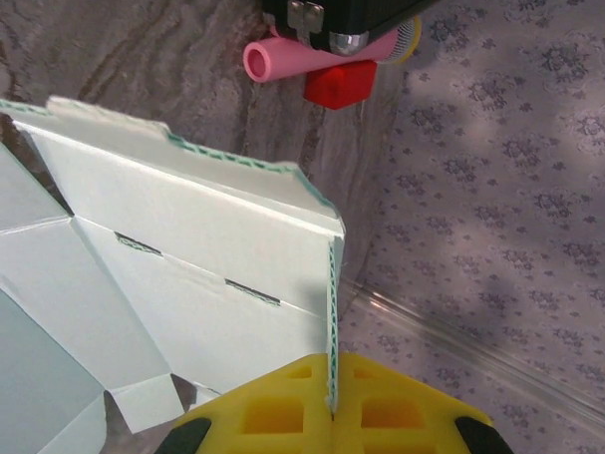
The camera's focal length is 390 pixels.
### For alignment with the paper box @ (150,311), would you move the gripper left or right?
left

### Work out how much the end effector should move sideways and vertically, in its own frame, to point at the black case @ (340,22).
0.005 m right, 0.081 m up

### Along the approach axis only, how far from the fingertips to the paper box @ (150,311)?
about 0.077 m

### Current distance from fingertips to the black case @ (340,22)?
about 0.170 m

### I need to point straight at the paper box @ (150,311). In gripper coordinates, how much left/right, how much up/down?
0.083 m left, 0.041 m down

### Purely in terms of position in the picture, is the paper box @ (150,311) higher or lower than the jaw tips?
higher

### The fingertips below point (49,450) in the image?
no

